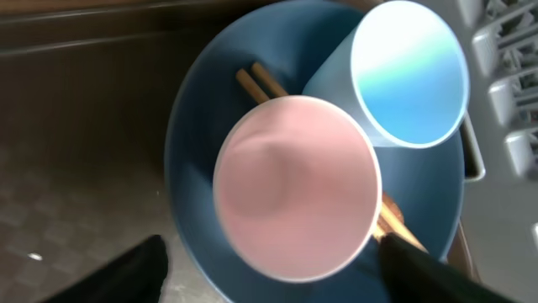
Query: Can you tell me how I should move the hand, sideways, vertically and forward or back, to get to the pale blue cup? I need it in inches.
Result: 3.2 inches to the right, 1.5 inches up and 4.6 inches forward.
